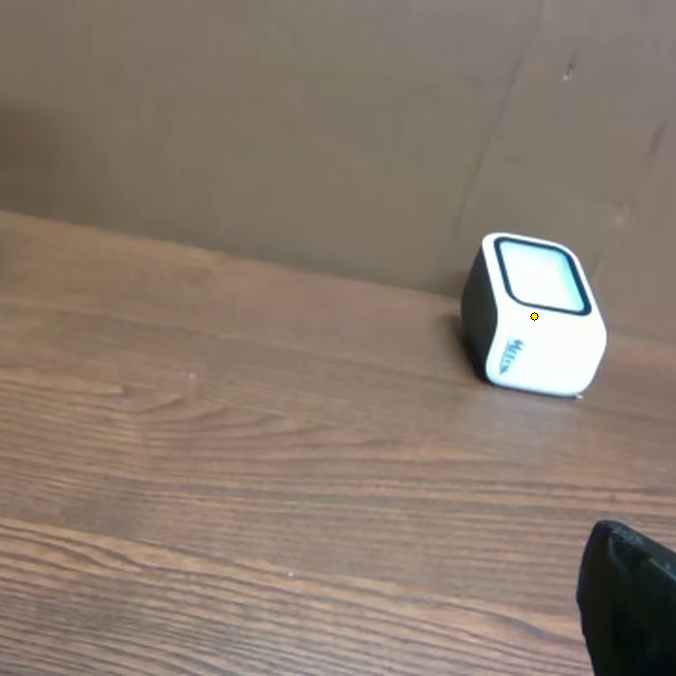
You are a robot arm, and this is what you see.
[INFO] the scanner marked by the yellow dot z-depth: 0.466 m
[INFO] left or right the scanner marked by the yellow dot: Right
